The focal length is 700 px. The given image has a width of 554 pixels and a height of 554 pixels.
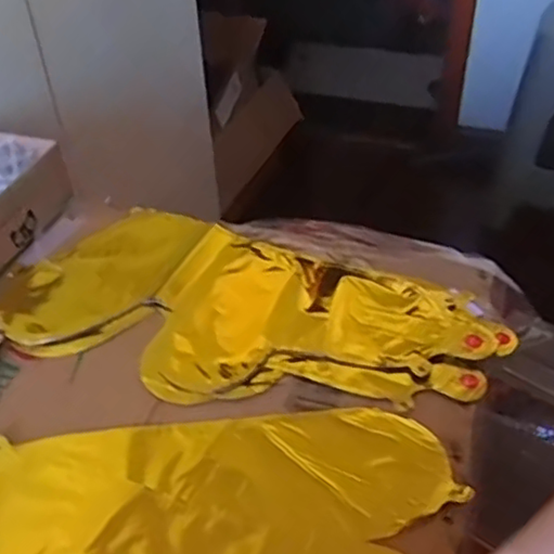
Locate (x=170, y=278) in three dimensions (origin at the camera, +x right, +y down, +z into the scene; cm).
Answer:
(-10.3, 0.2, 66.9)

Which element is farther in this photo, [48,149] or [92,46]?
[92,46]

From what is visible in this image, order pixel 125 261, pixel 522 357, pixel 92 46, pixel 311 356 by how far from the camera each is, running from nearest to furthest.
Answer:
pixel 311 356 < pixel 125 261 < pixel 522 357 < pixel 92 46

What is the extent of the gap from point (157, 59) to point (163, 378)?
92.5cm

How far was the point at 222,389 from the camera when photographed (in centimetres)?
57.0

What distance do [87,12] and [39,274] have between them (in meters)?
0.777

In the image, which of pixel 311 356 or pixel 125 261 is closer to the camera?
pixel 311 356

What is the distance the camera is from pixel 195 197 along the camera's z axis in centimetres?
147.1

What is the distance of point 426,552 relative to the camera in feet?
1.515

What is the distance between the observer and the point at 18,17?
33.58 inches

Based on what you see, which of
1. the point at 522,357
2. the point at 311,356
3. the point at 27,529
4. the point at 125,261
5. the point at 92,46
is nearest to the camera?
the point at 27,529

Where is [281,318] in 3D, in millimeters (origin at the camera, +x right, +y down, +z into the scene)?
(3, 38, 627)

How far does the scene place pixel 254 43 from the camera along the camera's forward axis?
1990mm

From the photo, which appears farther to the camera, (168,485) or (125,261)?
(125,261)

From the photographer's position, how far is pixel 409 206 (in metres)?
2.054

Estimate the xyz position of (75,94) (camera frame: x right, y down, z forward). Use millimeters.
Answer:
(-390, -348, 1353)

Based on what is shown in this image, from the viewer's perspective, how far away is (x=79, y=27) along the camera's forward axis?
130.3 centimetres

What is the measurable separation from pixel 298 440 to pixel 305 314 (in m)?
0.135

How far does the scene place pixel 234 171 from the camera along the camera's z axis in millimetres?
2035

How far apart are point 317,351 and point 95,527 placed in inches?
9.07

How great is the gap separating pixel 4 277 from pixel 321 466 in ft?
1.243

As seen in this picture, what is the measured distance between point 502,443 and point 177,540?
47.3cm

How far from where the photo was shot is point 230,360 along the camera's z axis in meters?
0.589
